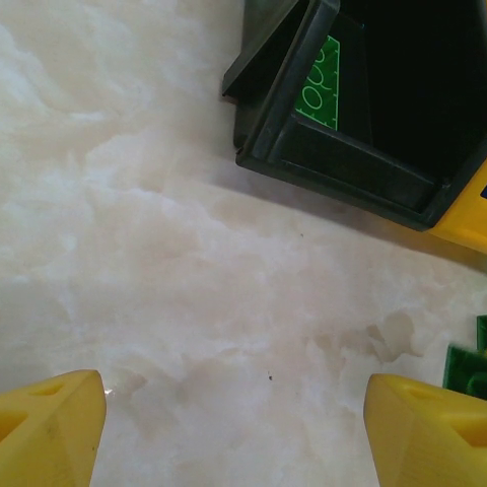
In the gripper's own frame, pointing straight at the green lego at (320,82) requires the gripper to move up.
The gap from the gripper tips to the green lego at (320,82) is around 19.9 cm.
